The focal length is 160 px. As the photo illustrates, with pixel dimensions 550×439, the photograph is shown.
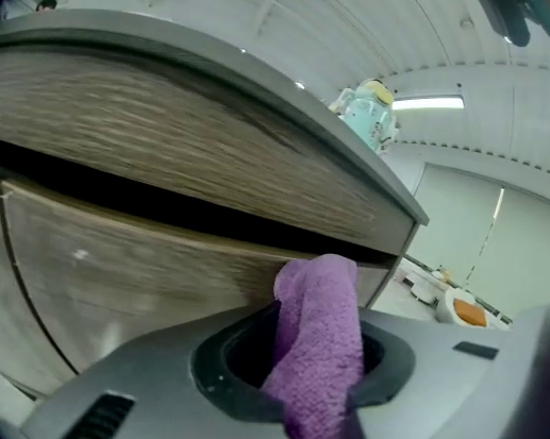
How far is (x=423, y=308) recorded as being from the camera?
1.514m

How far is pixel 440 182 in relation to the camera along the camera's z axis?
2.248 m

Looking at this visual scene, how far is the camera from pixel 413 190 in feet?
8.861

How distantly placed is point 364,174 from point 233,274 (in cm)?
10.9

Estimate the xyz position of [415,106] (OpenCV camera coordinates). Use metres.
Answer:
(1.886, -1.600, 1.460)

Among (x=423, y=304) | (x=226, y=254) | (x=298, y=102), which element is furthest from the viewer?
(x=423, y=304)

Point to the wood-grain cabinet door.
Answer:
(133, 272)

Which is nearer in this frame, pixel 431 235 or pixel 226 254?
pixel 226 254

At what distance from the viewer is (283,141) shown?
0.073 metres

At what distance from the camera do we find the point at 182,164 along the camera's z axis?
62mm

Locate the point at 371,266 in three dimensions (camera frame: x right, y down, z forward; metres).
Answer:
(0.109, 0.054, 0.159)

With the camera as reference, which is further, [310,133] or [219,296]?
[219,296]

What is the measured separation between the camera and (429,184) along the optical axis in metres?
2.470

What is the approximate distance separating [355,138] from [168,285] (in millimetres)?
137

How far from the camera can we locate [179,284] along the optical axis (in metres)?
0.083

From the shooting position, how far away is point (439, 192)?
2257 millimetres

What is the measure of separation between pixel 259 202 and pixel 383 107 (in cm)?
27.3

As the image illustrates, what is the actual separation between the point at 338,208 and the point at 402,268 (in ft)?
11.036
